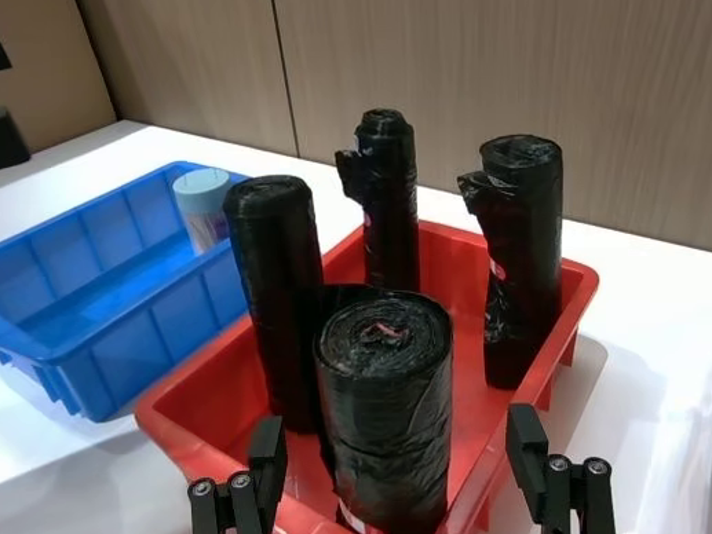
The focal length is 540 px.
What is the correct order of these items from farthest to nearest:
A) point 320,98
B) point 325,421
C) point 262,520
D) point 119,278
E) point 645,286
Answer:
point 320,98
point 119,278
point 645,286
point 325,421
point 262,520

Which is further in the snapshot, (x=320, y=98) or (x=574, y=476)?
(x=320, y=98)

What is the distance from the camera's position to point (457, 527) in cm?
22.1

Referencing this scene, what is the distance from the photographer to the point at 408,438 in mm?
177

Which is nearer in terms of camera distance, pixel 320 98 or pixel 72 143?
pixel 320 98

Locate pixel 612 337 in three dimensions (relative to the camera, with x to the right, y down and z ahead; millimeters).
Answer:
(190, 53, 393)

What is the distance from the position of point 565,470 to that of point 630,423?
9.25 inches

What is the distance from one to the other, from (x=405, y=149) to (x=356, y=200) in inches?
2.02

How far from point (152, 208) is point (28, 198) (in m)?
0.254

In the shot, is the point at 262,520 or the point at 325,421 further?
the point at 325,421

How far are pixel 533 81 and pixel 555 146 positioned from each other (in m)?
0.238

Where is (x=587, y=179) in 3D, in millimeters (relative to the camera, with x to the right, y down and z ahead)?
(220, -83, 502)

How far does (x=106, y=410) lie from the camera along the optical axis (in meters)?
0.370

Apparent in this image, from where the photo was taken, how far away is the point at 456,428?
33.7 centimetres

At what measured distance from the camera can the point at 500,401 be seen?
34.7cm

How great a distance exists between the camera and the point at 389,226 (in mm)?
375

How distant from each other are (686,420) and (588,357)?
2.88 inches

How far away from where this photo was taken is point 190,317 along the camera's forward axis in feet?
1.331

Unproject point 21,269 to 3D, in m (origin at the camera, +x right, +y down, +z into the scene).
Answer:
(-0.274, 0.001, 0.456)

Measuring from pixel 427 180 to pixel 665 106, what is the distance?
0.836ft

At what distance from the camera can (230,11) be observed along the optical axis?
65.1 centimetres

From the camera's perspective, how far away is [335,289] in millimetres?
199

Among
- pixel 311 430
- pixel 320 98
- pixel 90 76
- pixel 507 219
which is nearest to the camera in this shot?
pixel 507 219
